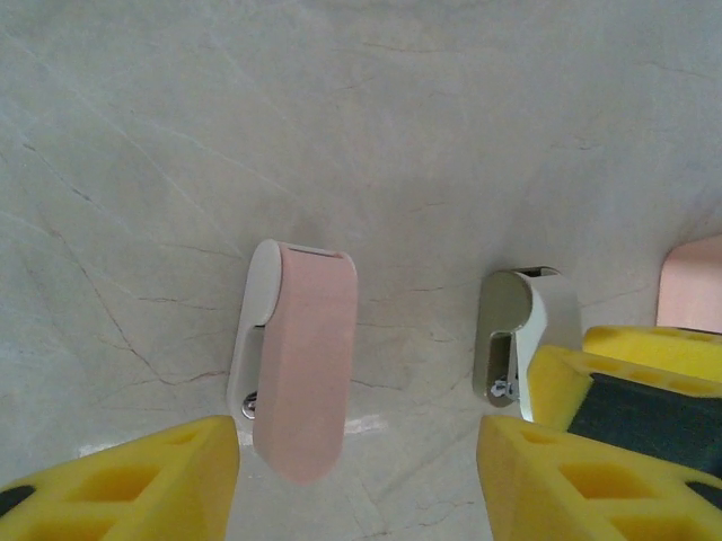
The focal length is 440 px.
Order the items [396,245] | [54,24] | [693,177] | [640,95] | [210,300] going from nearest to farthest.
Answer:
1. [54,24]
2. [210,300]
3. [396,245]
4. [640,95]
5. [693,177]

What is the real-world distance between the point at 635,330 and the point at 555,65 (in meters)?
0.119

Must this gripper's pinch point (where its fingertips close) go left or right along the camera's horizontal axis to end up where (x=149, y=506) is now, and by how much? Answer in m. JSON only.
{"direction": "left", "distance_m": 0.028}

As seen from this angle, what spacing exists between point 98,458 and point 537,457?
2.79 inches

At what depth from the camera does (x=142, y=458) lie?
71 millimetres

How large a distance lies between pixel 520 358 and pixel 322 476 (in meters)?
0.096

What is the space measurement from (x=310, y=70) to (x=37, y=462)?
0.143 m

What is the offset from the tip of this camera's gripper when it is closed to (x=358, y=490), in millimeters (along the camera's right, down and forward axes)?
(1, 56, 90)

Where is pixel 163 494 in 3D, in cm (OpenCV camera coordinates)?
(-2.7, 3.1, 6.1)

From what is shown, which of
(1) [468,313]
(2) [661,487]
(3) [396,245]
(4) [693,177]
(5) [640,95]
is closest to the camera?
(2) [661,487]

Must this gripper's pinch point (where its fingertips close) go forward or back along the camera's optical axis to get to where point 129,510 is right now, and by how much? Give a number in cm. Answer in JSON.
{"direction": "back", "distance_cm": 3.5}

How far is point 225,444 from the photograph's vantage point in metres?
0.084

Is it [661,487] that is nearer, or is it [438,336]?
[661,487]

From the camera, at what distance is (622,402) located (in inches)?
4.83

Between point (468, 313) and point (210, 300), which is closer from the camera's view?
point (210, 300)

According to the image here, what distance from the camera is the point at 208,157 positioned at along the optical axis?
0.433 feet

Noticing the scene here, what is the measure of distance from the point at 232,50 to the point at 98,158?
0.049m

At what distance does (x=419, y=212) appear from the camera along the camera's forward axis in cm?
17.2

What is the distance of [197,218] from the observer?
0.134 metres

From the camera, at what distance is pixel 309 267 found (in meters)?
0.125

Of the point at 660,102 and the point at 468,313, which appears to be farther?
the point at 660,102

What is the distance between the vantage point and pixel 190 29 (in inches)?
4.86

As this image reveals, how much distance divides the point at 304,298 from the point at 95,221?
6.1 centimetres

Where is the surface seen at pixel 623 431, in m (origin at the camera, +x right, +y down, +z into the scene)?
(0.075, 0.044, 0.122)

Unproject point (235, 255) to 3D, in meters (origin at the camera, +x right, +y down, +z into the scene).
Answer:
(-0.038, -0.005, 0.141)

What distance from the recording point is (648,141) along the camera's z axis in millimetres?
232

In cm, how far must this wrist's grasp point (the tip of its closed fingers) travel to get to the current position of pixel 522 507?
3.4
